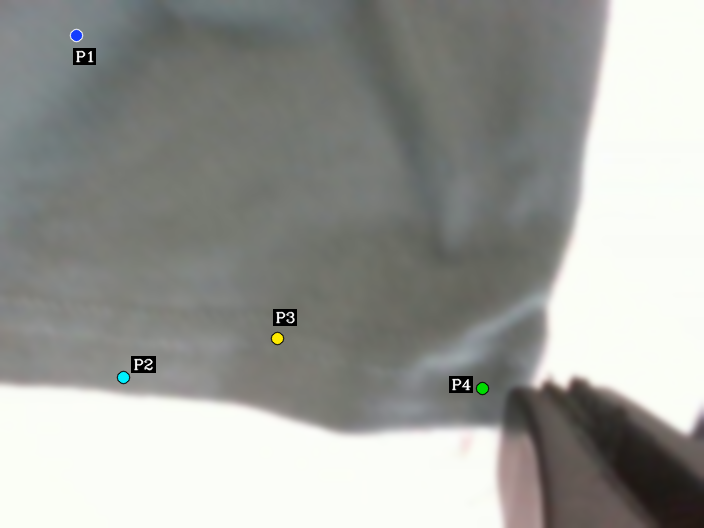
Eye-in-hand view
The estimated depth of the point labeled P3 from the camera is 13.8 cm.
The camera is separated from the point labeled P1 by 10.8 cm.
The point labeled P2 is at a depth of 13.4 cm.
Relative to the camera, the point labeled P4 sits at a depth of 14.7 cm.
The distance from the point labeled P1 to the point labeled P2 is 6.7 cm.
